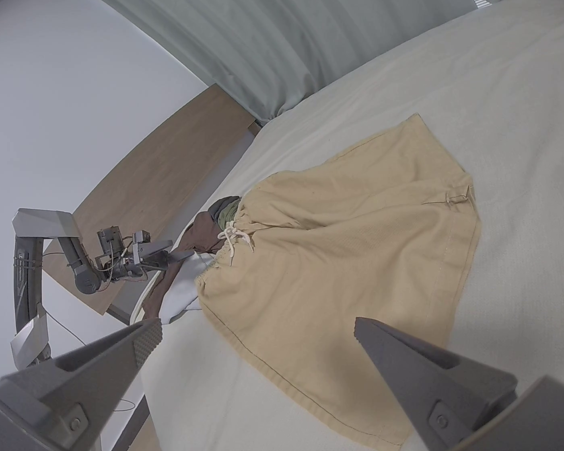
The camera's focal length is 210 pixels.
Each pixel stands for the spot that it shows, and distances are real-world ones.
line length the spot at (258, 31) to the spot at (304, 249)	124.3 cm.
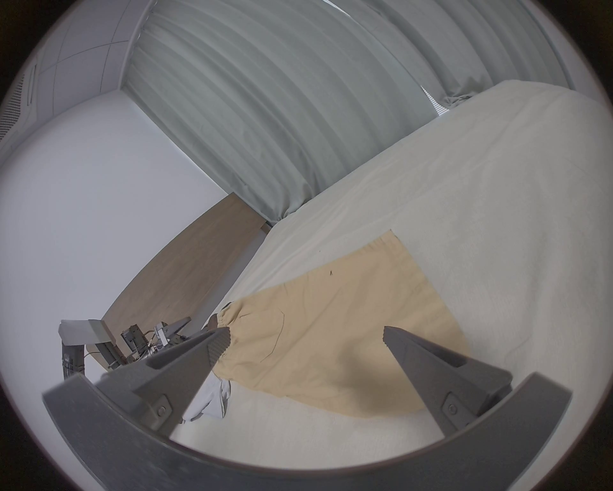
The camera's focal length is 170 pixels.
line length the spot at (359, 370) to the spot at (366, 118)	107.0 cm.
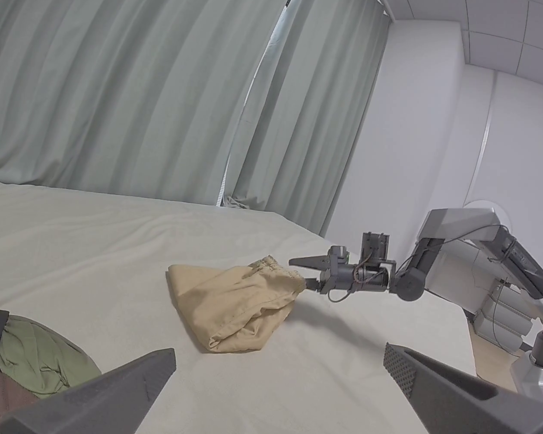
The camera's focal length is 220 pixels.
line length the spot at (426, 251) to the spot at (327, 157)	172.0 cm.
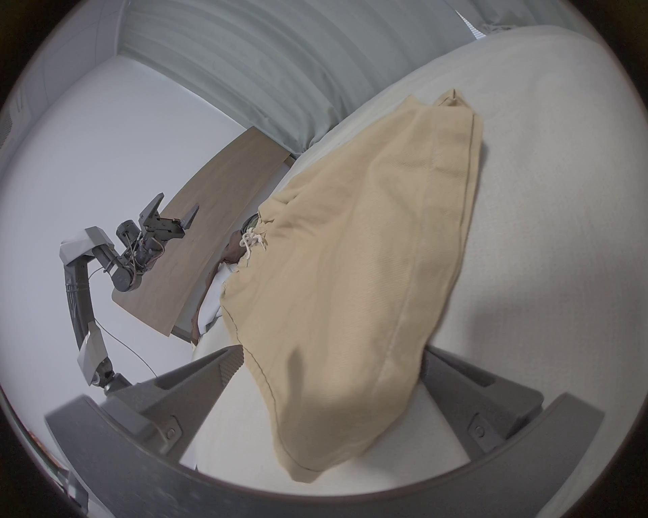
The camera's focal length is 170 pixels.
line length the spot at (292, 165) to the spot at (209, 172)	63.4 cm.
